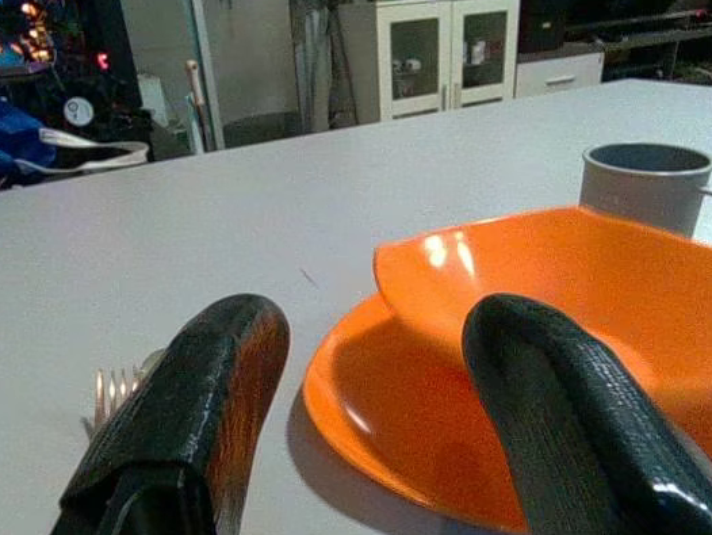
### depth of the spot at pixel [61, 60]
[A] 107.0 centimetres
[B] 71.4 centimetres
[C] 160.3 centimetres
A

### Estimate depth: the spot at pixel [287, 432].
[A] 52.2 centimetres
[B] 26.2 centimetres
B

### Which is nearest the camera out of the spot at pixel [314, 333] and the spot at pixel [555, 355]?
[A] the spot at pixel [555, 355]
[B] the spot at pixel [314, 333]
A

### Could you work out the distance between the spot at pixel [502, 341] and the spot at pixel [314, 333]?
[A] 24.9 centimetres
[B] 44.3 centimetres
A

